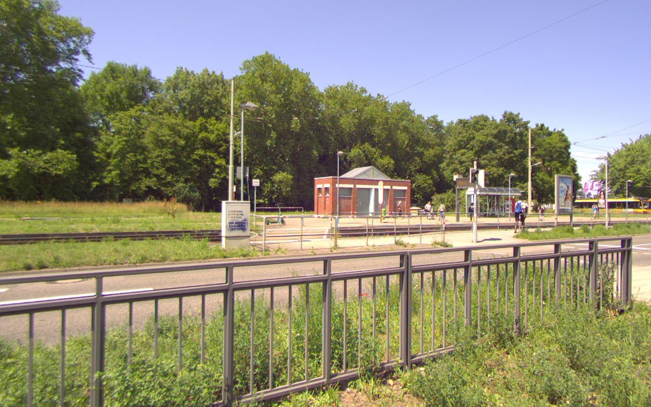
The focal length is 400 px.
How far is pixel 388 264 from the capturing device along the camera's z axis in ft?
31.8

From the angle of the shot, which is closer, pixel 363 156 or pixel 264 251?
pixel 264 251

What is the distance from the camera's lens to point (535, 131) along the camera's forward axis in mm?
75761

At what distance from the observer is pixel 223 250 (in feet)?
35.7

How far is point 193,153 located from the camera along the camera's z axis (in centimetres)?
4997

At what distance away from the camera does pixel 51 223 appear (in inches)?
674

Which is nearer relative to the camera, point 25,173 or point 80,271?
point 80,271

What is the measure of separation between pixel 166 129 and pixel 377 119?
36.6 metres

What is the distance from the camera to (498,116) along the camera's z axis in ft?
204

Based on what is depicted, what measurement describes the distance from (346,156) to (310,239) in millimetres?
62851

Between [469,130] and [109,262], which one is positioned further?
[469,130]

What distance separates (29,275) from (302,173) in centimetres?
5272

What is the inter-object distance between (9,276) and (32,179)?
4123cm

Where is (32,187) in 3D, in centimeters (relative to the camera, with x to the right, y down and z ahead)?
(-2938, -150, 3979)

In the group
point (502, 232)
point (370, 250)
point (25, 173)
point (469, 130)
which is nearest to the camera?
point (370, 250)

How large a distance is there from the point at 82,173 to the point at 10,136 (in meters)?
7.50

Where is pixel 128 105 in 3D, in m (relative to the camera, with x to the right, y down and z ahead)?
(-31.55, -15.08, 63.34)

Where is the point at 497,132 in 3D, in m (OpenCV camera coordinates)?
(26.65, -10.60, 61.14)

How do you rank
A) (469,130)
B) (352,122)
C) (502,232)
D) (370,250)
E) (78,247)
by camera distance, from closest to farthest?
1. (78,247)
2. (370,250)
3. (502,232)
4. (469,130)
5. (352,122)

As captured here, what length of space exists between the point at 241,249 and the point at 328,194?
21.9 m

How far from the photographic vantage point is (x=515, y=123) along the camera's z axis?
208 feet

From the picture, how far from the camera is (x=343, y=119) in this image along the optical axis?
67.5 meters

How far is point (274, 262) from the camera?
33.7 ft
